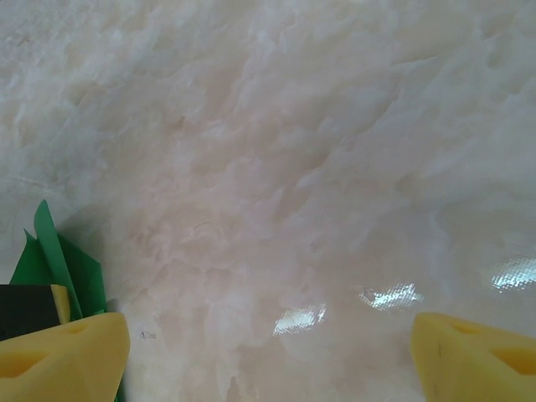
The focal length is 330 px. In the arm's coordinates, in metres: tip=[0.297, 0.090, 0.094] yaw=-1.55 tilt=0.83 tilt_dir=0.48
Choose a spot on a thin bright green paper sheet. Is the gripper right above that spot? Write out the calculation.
Thin bright green paper sheet: at (51, 260)
Spot straight below the gripper: (343, 313)
Error right in the picture ≈ -0.230 m
Error up in the picture ≈ 0.036 m
Picture right, in the arm's axes = (cos(yaw), sin(yaw)) = (cos(-1.55), sin(-1.55)) = (0.021, -1.000)
Picture up, in the arm's axes = (-sin(yaw), cos(yaw)) = (1.000, 0.021)
Move = error right * picture right + error up * picture up = -0.230 * (0.021, -1.000) + 0.036 * (1.000, 0.021) = (0.031, 0.231) m
New position = tip + move = (0.297, 0.090) + (0.031, 0.231) = (0.328, 0.321) m
Distance to move = sqrt(0.031^2 + 0.231^2) = 0.233 m
Lined up (within 0.02 m)? 0.233 >= 0.02, so no
